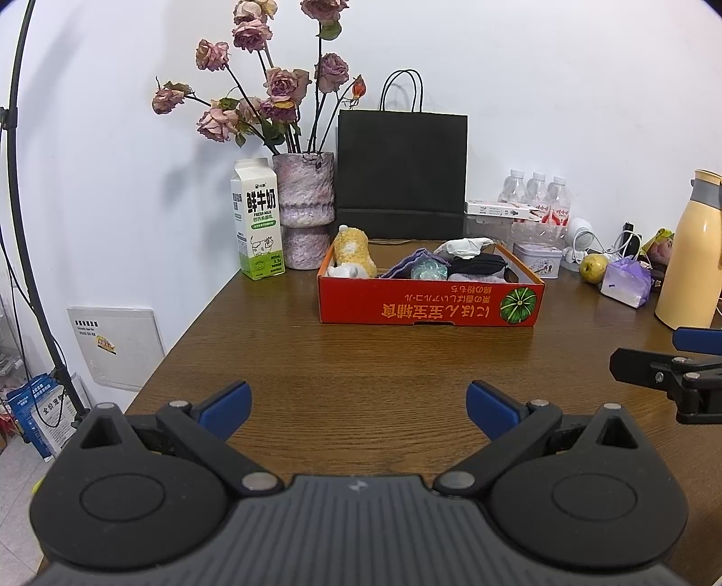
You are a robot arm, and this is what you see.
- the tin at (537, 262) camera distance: 65.1 cm
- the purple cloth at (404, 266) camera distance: 51.7 cm
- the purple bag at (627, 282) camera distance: 52.8 cm
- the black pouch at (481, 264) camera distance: 49.8 cm
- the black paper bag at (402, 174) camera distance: 61.4 cm
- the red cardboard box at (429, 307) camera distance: 45.8 cm
